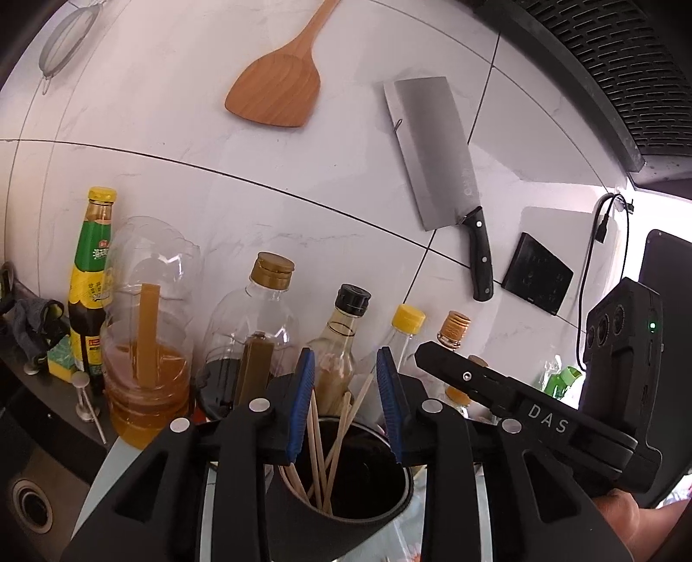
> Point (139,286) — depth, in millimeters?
169 millimeters
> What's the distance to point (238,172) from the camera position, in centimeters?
25 centimeters
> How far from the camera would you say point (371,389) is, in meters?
0.28 meters
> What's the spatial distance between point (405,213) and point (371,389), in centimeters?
20 centimeters
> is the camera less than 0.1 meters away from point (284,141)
no
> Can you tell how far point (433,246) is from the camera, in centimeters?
31 centimeters
